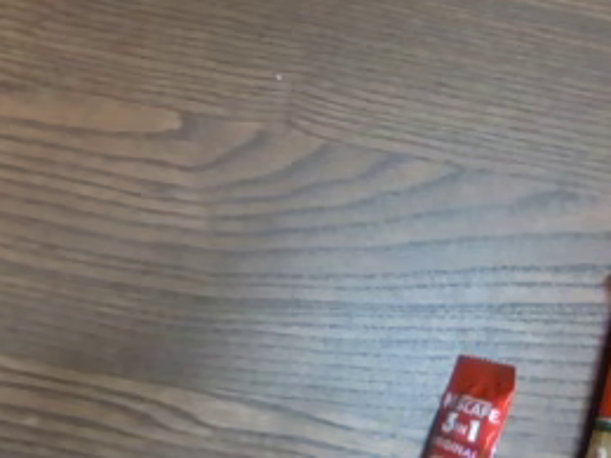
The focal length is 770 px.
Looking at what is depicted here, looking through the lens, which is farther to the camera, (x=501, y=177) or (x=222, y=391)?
(x=501, y=177)

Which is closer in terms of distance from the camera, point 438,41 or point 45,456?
point 45,456

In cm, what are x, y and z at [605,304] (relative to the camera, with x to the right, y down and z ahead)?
(13.6, 3.4, 34.8)

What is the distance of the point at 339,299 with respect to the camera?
0.340 metres

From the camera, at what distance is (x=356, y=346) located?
33.6 cm

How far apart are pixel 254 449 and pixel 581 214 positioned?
7.21 inches

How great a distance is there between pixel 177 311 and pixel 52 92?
11.8 cm

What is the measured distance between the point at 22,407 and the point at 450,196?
8.26 inches

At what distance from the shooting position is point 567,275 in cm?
34.9

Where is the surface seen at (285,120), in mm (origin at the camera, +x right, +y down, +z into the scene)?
(-9, -50, 356)

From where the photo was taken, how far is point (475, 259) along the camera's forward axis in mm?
348

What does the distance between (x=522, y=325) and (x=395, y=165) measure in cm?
9.2

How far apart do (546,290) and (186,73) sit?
19.3 centimetres

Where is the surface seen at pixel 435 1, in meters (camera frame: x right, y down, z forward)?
(0.064, -0.112, 0.375)

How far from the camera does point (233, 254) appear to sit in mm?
341

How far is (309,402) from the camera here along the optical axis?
32.9 cm

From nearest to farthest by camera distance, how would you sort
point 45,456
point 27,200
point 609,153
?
point 45,456 → point 27,200 → point 609,153

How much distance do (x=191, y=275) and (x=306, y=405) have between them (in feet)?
0.247

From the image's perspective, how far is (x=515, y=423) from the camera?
333mm

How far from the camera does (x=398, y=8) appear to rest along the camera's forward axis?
37.3 centimetres

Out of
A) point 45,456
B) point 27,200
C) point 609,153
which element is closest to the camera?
point 45,456

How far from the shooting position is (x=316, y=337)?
33.5 centimetres
